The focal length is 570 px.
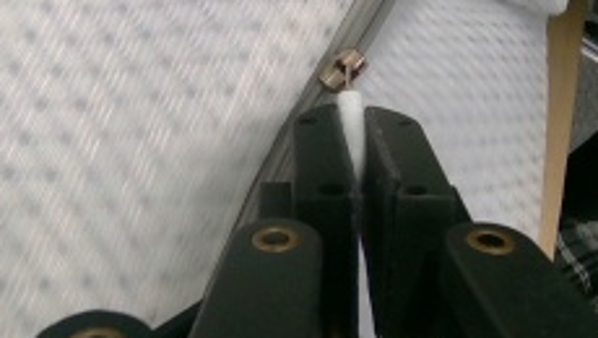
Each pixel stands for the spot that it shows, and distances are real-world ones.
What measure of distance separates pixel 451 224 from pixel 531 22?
15.1 centimetres

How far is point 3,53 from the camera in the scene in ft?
0.47

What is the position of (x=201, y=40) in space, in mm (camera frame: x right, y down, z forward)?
(-26, -35, 153)

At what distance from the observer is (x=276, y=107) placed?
15.3cm

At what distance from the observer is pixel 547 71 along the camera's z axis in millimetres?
216

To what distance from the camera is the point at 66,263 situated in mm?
129

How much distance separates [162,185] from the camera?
0.14 metres

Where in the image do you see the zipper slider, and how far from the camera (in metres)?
(344, 68), 0.154 metres

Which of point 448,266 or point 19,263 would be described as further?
point 19,263

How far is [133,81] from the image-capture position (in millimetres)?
149

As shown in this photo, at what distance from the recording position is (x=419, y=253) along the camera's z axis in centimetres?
8.2

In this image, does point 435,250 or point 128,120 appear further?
point 128,120

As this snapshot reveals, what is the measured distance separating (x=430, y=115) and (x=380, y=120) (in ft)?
0.24

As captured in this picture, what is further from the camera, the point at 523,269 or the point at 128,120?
the point at 128,120

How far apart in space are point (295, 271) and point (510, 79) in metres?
0.15

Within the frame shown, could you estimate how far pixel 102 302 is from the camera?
12.8cm

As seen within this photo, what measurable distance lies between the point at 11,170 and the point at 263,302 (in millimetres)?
94

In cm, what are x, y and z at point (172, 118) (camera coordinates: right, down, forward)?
(-3.3, -1.3, 15.0)
